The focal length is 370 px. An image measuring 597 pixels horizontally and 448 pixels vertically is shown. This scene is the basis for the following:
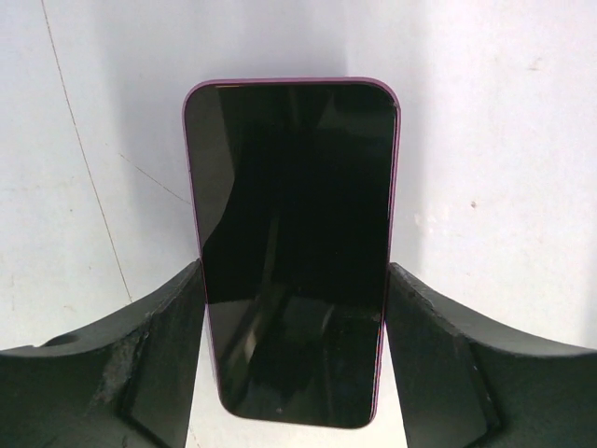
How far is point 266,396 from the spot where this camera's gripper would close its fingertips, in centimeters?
5.4

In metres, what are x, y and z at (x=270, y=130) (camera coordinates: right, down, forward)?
(-0.010, -0.031, 0.118)

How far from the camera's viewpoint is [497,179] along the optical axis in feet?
0.492

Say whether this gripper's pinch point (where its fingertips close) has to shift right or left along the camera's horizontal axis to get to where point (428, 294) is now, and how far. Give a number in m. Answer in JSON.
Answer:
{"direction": "right", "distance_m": 0.039}

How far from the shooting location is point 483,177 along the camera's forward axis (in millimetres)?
149

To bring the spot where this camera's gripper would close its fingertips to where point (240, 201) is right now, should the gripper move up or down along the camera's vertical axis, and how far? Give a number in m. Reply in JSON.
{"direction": "up", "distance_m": 0.027}

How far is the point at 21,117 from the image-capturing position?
132mm

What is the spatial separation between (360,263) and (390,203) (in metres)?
0.024

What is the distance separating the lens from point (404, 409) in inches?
4.64

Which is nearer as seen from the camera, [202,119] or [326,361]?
[202,119]

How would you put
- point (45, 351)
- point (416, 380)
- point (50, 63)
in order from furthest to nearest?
point (50, 63) → point (416, 380) → point (45, 351)

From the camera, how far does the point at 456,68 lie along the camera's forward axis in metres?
0.137

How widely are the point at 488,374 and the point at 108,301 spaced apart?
0.481 ft

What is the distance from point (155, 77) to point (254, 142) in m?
0.047

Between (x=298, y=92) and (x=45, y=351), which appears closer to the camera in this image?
(x=45, y=351)

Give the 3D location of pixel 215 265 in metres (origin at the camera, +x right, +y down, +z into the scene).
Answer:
(-0.032, 0.014, 0.134)

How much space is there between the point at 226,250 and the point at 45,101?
0.086m

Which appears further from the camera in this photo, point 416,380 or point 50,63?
point 50,63

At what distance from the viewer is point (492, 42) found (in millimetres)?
135

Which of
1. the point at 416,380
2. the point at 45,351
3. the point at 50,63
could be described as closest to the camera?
the point at 45,351

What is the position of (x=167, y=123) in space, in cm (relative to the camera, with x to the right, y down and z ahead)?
(-5.0, -3.9, 13.6)

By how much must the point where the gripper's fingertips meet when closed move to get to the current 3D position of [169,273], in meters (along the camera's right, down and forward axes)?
(-0.054, 0.002, 0.003)

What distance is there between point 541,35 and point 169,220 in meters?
0.159

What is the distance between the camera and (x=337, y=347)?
14.1cm

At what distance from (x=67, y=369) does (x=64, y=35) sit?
4.75 inches

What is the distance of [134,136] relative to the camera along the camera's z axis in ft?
0.448

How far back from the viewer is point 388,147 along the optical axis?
11.8 centimetres
